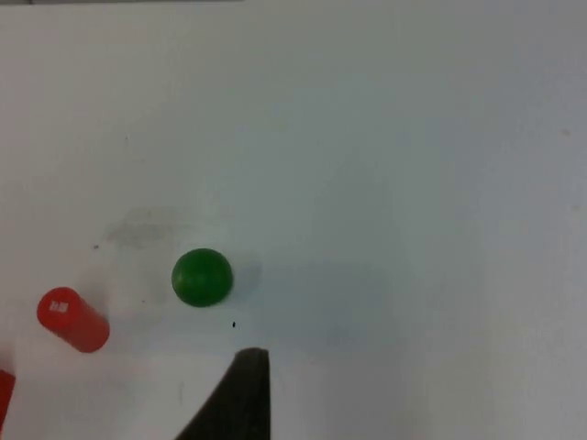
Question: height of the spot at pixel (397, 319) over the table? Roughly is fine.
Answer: About 0 inches

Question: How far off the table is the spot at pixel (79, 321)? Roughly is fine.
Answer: About 2 inches

